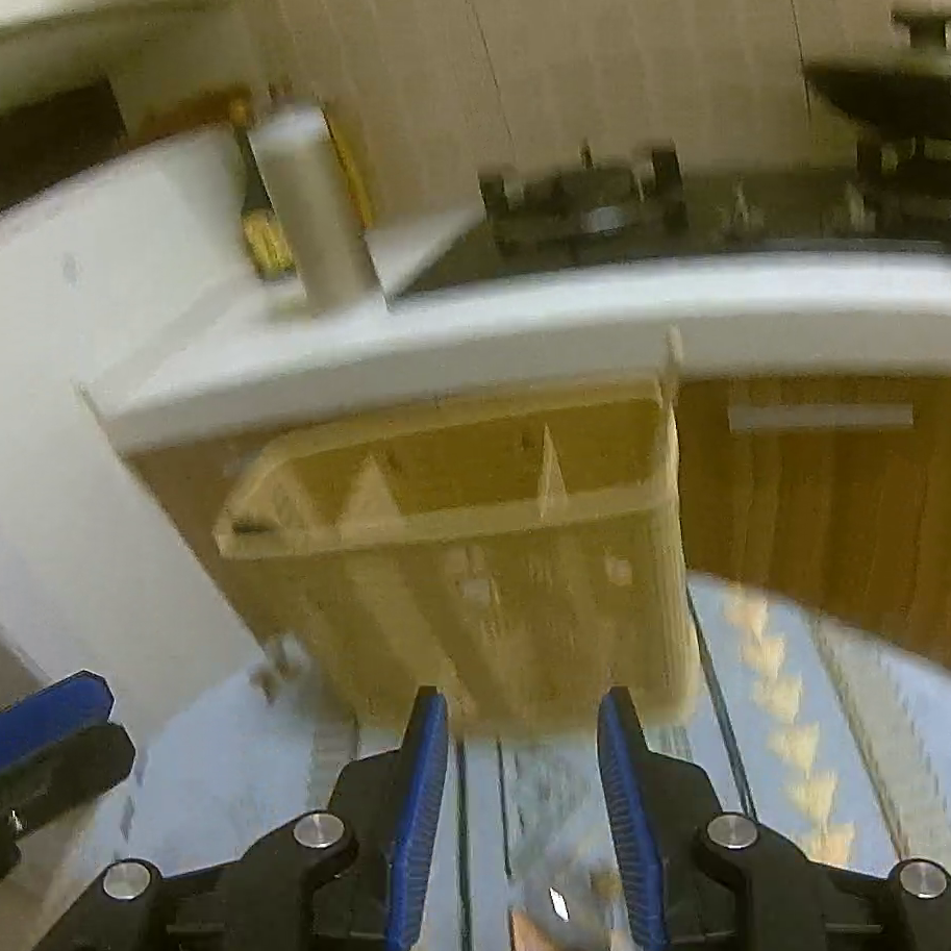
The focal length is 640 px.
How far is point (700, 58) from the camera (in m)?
0.67
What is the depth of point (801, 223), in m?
0.47
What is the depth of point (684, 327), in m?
0.40
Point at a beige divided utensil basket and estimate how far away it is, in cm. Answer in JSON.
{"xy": [496, 553], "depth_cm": 22.3}
